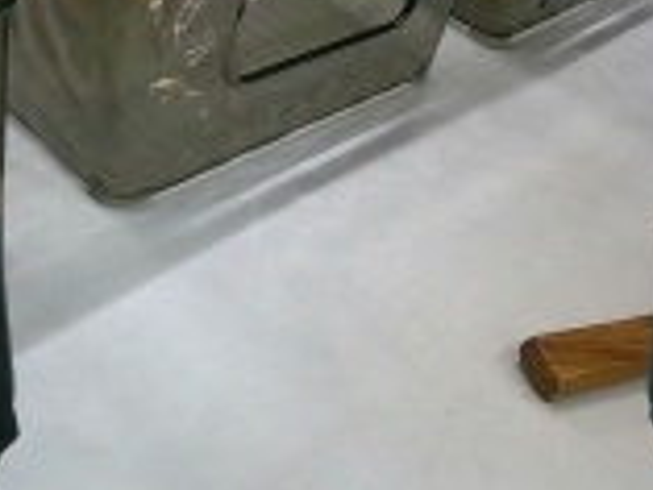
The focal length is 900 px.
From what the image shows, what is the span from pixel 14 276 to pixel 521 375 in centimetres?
13.2

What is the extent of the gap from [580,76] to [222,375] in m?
0.221

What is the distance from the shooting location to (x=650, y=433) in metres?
0.234

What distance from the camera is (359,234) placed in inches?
10.37

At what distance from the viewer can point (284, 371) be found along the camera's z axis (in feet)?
0.721

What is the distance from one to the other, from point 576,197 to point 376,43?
8.3cm

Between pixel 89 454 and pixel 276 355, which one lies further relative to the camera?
pixel 276 355

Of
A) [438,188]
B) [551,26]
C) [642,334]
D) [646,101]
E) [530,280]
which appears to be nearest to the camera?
[642,334]

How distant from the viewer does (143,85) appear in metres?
0.223

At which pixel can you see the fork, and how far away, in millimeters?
[630, 346], 240 millimeters

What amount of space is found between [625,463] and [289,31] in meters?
0.194

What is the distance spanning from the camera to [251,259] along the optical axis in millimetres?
246

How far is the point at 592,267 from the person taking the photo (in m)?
0.278

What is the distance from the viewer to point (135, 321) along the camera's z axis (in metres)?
0.220

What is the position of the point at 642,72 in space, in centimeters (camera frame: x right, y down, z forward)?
(13.1, -7.2, 38.3)

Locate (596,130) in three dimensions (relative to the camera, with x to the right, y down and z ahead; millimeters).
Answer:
(99, -43, 339)

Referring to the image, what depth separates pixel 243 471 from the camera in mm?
197

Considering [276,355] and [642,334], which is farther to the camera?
[642,334]
